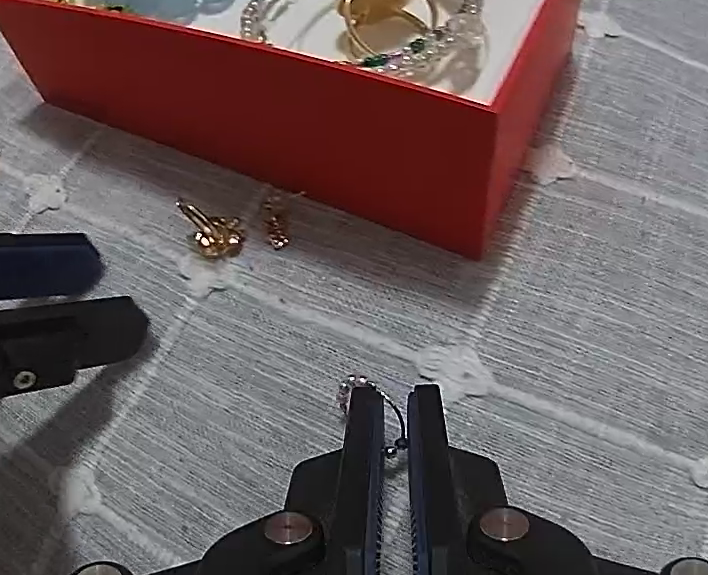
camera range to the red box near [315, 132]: 15.0 cm.
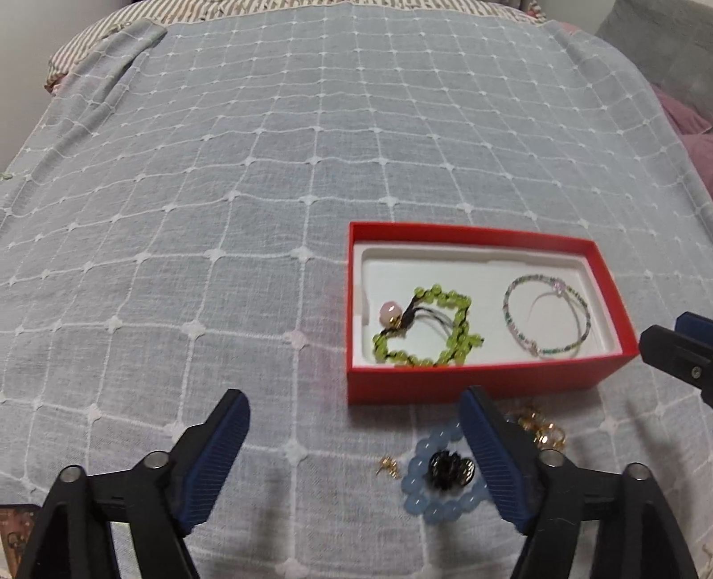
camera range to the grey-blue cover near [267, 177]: 29.7 cm.
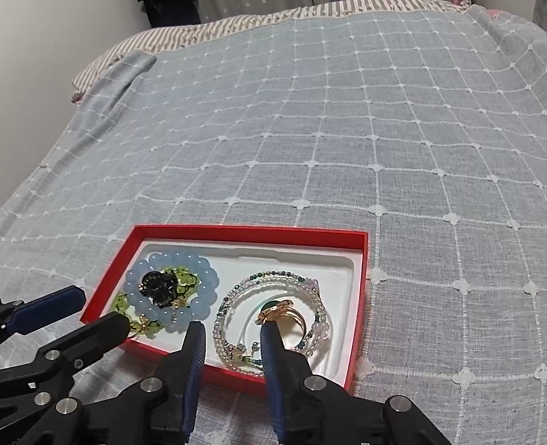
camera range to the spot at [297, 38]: 59.0 cm.
